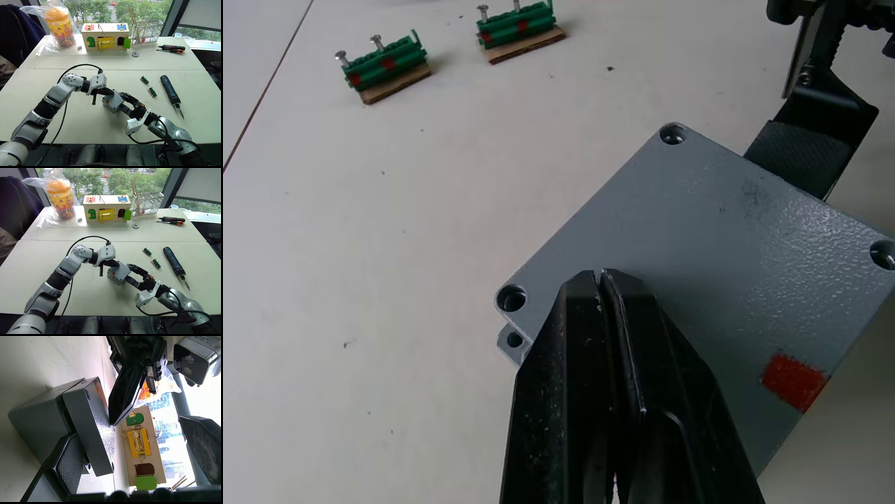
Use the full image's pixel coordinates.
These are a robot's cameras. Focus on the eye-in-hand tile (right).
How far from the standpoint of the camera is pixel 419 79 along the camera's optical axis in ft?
0.803

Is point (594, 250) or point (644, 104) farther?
point (644, 104)

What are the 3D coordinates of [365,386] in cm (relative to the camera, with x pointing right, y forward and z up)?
(-7.5, 15.8, -5.2)

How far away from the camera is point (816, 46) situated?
0.416 ft

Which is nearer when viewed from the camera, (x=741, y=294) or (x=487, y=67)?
(x=741, y=294)

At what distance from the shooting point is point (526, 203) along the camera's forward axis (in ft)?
0.632

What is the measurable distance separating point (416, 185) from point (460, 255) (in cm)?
5.0

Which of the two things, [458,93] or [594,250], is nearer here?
[594,250]

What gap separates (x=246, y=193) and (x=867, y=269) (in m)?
0.270

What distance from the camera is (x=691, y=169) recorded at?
12.0 cm

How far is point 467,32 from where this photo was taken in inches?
10.38

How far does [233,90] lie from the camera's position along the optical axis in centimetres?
26.1

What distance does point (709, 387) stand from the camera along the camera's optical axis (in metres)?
0.063

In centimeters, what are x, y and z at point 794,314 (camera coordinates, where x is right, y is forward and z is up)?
(5.6, 9.8, -1.5)

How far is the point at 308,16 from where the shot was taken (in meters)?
0.295

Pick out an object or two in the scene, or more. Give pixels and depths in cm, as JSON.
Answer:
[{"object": "lid", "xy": [727, 284], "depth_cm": 10.4}]

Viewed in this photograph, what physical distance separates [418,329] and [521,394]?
0.117 meters

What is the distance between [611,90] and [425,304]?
0.149 m
